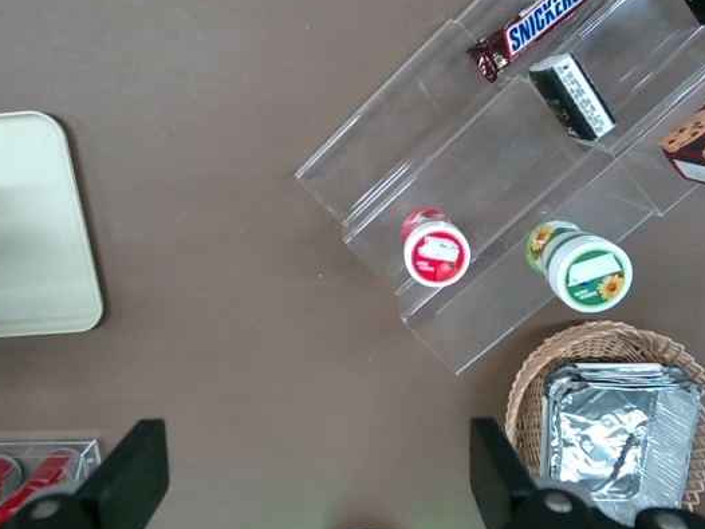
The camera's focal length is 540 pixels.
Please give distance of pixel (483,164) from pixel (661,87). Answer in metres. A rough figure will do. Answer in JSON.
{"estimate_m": 0.19}

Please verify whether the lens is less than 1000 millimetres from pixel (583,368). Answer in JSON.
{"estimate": true}

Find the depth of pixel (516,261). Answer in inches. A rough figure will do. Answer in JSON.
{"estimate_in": 23}

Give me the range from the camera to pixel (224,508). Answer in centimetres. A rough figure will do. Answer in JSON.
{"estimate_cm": 71}

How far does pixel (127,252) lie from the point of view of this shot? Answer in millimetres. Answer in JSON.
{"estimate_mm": 609}

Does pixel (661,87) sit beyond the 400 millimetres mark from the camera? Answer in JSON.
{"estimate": true}

